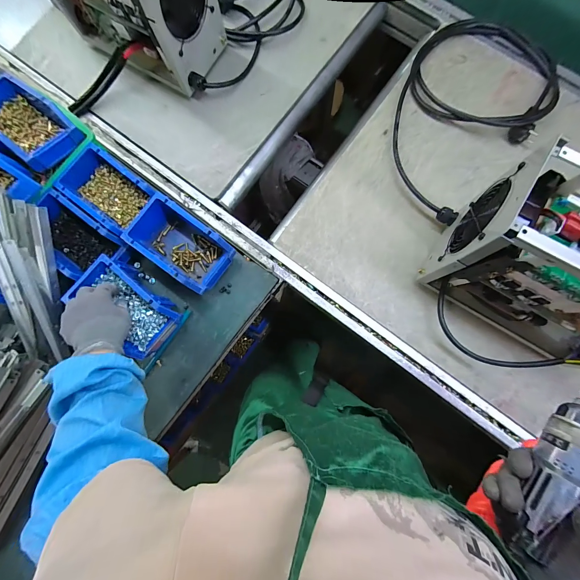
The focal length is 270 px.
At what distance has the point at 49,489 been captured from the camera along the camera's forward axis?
0.893ft

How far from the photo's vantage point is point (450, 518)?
0.698ft

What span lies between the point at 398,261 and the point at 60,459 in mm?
552

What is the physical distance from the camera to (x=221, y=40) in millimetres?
565

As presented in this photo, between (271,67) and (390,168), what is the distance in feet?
1.10

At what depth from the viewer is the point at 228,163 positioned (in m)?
0.57

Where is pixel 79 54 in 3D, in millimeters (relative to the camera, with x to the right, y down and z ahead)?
(-472, -530, 613)

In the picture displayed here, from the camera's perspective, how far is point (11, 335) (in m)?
0.49

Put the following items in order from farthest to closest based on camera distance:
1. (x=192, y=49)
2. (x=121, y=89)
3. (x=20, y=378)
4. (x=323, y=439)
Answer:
(x=121, y=89) > (x=192, y=49) > (x=20, y=378) > (x=323, y=439)

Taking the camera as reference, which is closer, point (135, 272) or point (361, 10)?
point (135, 272)

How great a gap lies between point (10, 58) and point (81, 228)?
486mm

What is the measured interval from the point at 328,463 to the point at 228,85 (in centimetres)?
70.5

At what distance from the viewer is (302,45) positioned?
58.8 centimetres

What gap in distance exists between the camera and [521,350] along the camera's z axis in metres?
0.48

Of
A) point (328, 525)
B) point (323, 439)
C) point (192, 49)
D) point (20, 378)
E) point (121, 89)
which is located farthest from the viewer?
point (121, 89)

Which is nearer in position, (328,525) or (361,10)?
(328,525)

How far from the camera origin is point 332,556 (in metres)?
0.16

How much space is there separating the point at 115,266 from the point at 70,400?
21.2cm

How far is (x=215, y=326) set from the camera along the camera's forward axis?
501 millimetres

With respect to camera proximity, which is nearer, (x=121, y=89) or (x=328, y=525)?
(x=328, y=525)

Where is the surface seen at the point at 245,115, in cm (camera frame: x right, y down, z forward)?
(-9.4, -36.9, 57.6)

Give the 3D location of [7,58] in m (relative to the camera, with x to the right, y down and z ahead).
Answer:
(-0.637, -0.523, 0.616)

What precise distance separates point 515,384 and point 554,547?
0.31m
